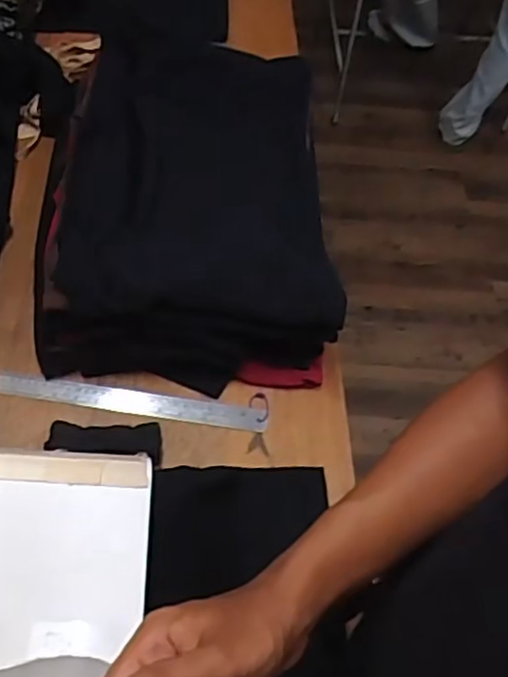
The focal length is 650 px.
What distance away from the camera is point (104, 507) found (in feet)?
1.80

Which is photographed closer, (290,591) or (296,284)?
(290,591)

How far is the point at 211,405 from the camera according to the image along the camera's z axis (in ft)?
2.59

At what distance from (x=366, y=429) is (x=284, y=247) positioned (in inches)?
35.85

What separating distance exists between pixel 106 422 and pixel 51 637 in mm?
285

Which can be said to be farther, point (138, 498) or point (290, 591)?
point (138, 498)

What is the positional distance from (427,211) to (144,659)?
1945 millimetres

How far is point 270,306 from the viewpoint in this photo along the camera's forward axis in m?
0.76

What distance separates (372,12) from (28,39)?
1.72 metres

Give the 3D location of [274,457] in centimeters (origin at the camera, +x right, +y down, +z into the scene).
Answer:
(2.1, 13.6, 77.1)

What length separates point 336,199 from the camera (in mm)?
2068

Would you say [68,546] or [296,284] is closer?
[68,546]

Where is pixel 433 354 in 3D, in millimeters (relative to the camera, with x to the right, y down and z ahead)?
(479, 40, 1839)

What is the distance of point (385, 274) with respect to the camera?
1876 mm

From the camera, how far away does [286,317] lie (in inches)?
29.49

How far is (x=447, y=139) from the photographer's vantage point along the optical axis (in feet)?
7.51

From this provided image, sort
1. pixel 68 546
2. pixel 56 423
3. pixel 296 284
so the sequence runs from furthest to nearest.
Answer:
1. pixel 296 284
2. pixel 56 423
3. pixel 68 546

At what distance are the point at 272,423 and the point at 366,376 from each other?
1002mm

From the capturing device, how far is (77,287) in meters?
0.71

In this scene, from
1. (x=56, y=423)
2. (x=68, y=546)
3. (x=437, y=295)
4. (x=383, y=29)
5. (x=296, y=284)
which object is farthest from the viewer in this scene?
(x=383, y=29)

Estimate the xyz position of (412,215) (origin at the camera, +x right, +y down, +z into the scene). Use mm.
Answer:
(496, -394, 2115)

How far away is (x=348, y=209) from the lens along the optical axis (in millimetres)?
2070

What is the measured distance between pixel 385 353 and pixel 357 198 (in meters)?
0.57
